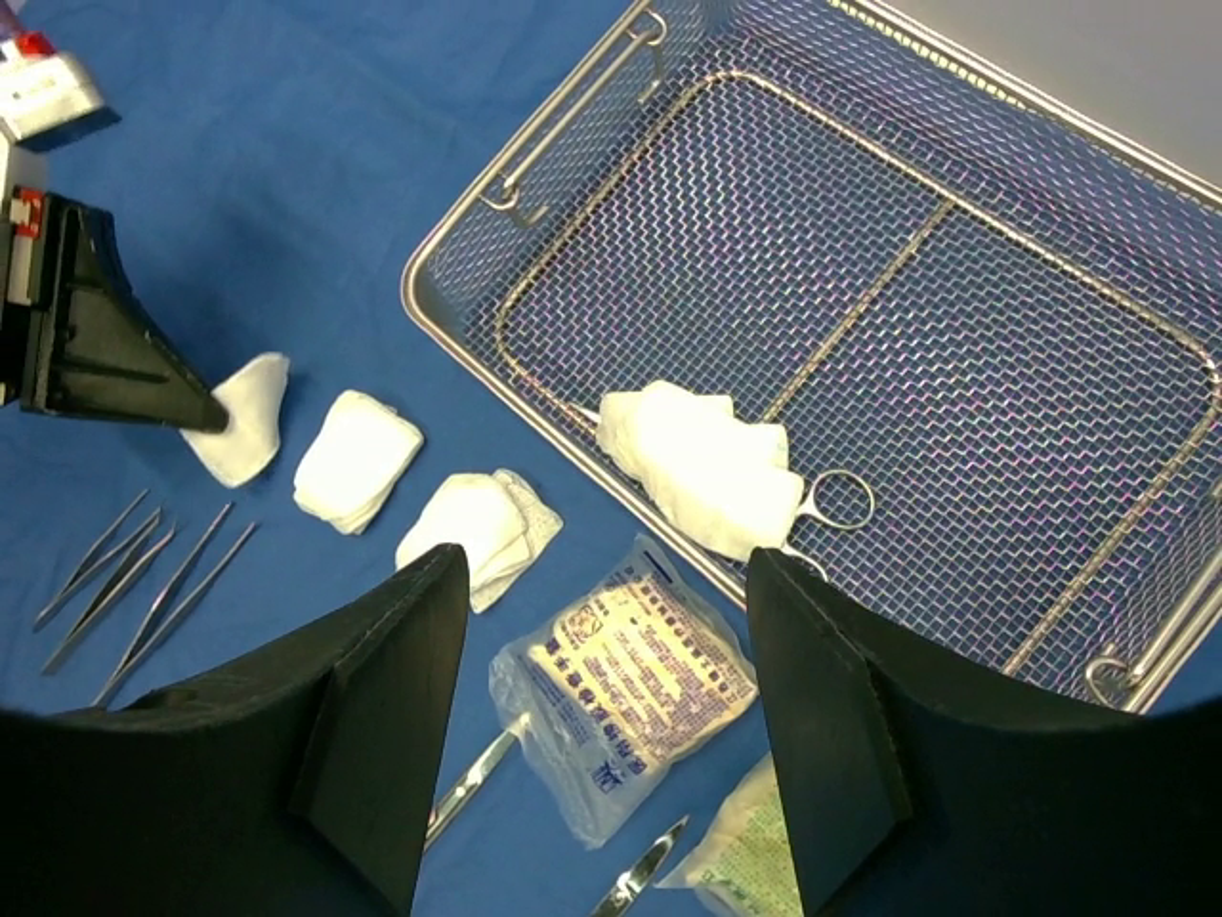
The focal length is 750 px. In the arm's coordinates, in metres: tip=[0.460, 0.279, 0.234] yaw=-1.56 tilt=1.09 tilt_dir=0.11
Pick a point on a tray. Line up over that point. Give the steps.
Tray: at (795, 209)
Where the gripper would land: (687, 591)
Error right in the picture ≈ 0.059 m
Error up in the picture ≈ 0.195 m
Picture right, in the arm's axes = (cos(yaw), sin(yaw)) = (cos(-1.56), sin(-1.56)) = (0.011, -1.000)
Picture up, in the arm's axes = (-sin(yaw), cos(yaw)) = (1.000, 0.011)
Move = error right · picture right + error up · picture up = 0.059 · (0.011, -1.000) + 0.195 · (1.000, 0.011) = (0.196, -0.057) m
Goal = tip + move = (0.460, 0.279) + (0.196, -0.057) = (0.656, 0.222) m
Distance to move = √(0.196² + (-0.057)²) = 0.204 m
Already lined up (within 0.02 m)? 0.204 ≥ 0.02, so no
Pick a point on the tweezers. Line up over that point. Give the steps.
Tweezers: at (149, 635)
Where the gripper would land: (687, 591)
Error right in the picture ≈ -0.300 m
Error up in the picture ≈ -0.023 m
Picture right, in the arm's axes = (cos(yaw), sin(yaw)) = (cos(-1.56), sin(-1.56)) = (0.011, -1.000)
Picture up, in the arm's axes = (-sin(yaw), cos(yaw)) = (1.000, 0.011)
Move = error right · picture right + error up · picture up = -0.300 · (0.011, -1.000) + (-0.023) · (1.000, 0.011) = (-0.026, 0.300) m
Goal = tip + move = (0.460, 0.279) + (-0.026, 0.300) = (0.434, 0.579) m
Distance to move = √((-0.026)² + 0.300²) = 0.301 m
Already lined up (within 0.02 m)? 0.301 ≥ 0.02, so no
